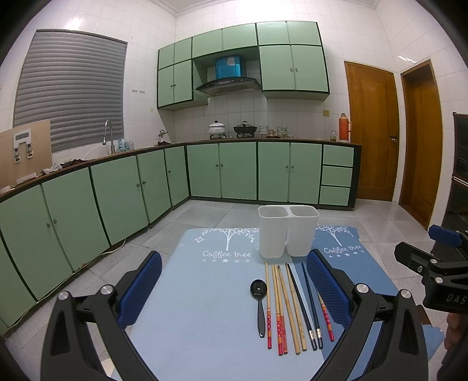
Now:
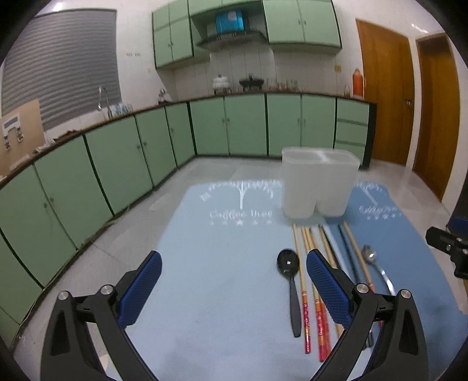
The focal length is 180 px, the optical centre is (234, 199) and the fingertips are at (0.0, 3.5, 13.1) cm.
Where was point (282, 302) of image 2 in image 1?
[252, 314]
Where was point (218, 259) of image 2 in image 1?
[207, 285]
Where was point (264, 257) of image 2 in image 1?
[241, 285]
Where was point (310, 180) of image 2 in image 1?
[277, 230]
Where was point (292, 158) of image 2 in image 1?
[266, 212]
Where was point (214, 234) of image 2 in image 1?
[205, 268]
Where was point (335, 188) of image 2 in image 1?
[298, 235]
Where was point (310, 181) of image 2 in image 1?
[277, 231]
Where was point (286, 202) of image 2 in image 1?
[261, 246]
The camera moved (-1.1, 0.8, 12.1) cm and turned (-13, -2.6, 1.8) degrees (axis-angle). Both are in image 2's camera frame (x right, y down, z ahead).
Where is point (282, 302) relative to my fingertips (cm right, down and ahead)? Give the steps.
Same point in image 1: (252, 314)
Lens distortion: too large to triangulate
Depth by eye ≈ 20.8 cm
Right of the camera ≈ 6.5 cm
Down from the camera ≈ 13.9 cm
From the fingertips = (right, down, depth) − fingertips = (6.5, 13.9, 20.8) − (0.0, 3.5, 13.1) = (6.5, 10.4, 7.7) cm
Between the fingers? no
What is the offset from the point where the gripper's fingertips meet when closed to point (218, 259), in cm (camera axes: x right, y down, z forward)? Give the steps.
Same point in image 1: (207, 285)
Lens distortion: too large to triangulate
Depth by eye ≈ 28.4 cm
Right of the camera ≈ -2.6 cm
Down from the camera ≈ 9.8 cm
From the fingertips = (right, down, depth) − fingertips = (-2.6, 9.8, 28.4) − (0.0, 3.5, 13.1) = (-2.6, 6.3, 15.3) cm
Between the fingers? no
